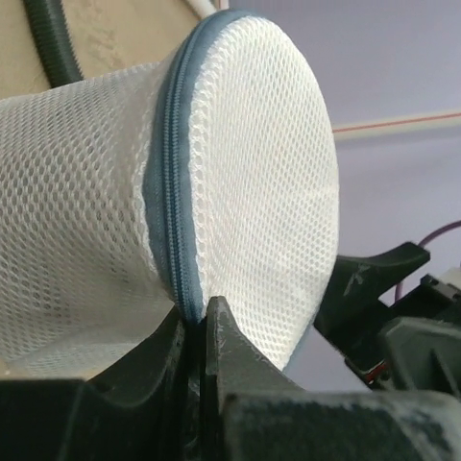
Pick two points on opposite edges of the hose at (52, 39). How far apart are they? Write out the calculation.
Actual size ≈ 2.5 cm
Edge pixels: (35, 45), (69, 35)
Apparent size = √((69 - 35)² + (45 - 35)²) = 35 px
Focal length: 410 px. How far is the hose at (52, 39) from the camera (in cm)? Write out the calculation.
Distance from the camera = focal length · actual size / apparent size = 410 · 2.5 / 35 = 29.3 cm
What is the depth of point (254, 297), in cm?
18.6
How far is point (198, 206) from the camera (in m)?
0.120
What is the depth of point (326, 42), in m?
0.765
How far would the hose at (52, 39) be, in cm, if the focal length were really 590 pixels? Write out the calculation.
Distance from the camera = focal length · actual size / apparent size = 590 · 2.5 / 35 = 42.1 cm
